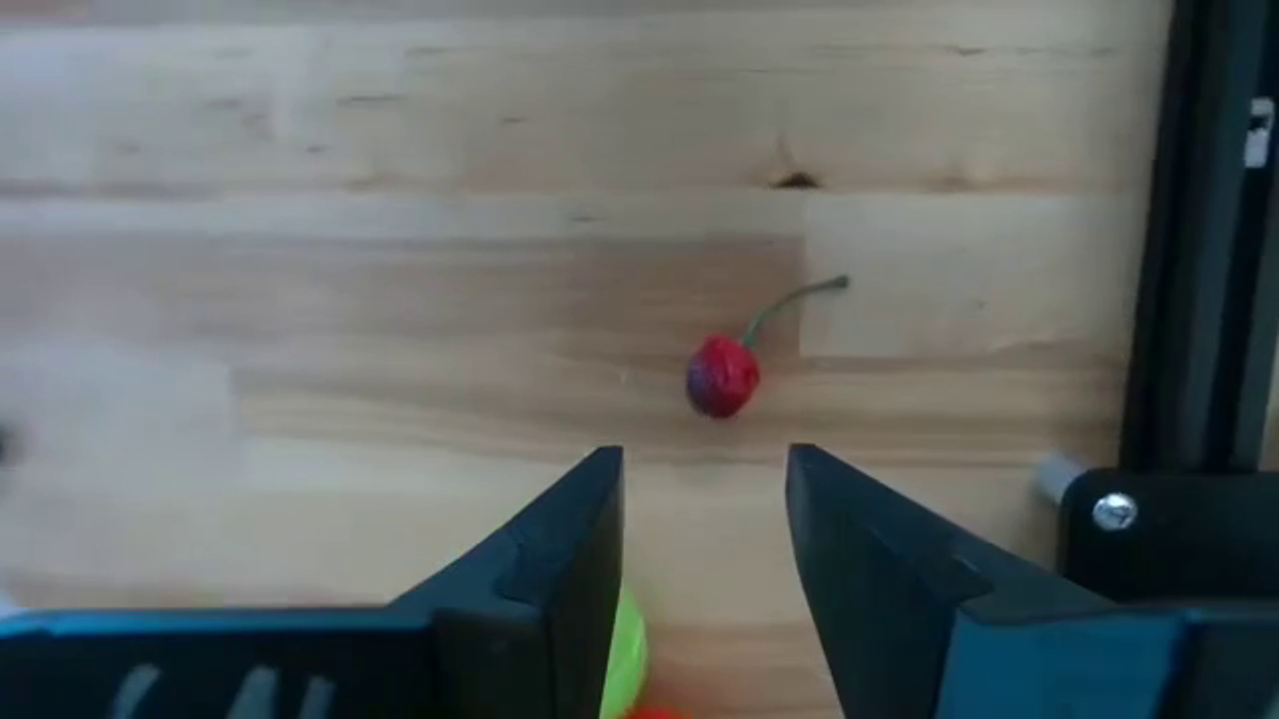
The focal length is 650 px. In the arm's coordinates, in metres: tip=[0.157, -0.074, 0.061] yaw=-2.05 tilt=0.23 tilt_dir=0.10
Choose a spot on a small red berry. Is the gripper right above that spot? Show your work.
Small red berry: at (722, 380)
Spot straight below the gripper: (726, 390)
Error right in the picture ≈ -0.001 m
Error up in the picture ≈ 0.003 m
Picture right, in the arm's axes = (cos(yaw), sin(yaw)) = (cos(-2.05), sin(-2.05)) = (-0.461, -0.887)
Picture up, in the arm's axes = (-sin(yaw), cos(yaw)) = (0.887, -0.461)
Move = error right × picture right + error up × picture up = -0.001 × (-0.461, -0.887) + 0.003 × (0.887, -0.461) = (0.003, 0.000) m
Target = tip + move = (0.157, -0.074) + (0.003, 0.000) = (0.160, -0.074) m
Distance to move = √(0.003² + 0.000²) = 0.003 m
Lined up (within 0.02 m)? 0.003 < 0.02, so yes
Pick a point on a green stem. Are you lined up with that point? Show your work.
Green stem: at (836, 282)
Spot straight below the gripper: (726, 390)
Error right in the picture ≈ 0.029 m
Error up in the picture ≈ 0.029 m
Picture right, in the arm's axes = (cos(yaw), sin(yaw)) = (cos(-2.05), sin(-2.05)) = (-0.461, -0.887)
Picture up, in the arm's axes = (-sin(yaw), cos(yaw)) = (0.887, -0.461)
Move = error right × picture right + error up × picture up = 0.029 × (-0.461, -0.887) + 0.029 × (0.887, -0.461) = (0.012, -0.039) m
Target = tip + move = (0.157, -0.074) + (0.012, -0.039) = (0.169, -0.113) m
Distance to move = √(0.012² + (-0.039)²) = 0.041 m
Lined up (within 0.02 m)? 0.041 ≥ 0.02, so no
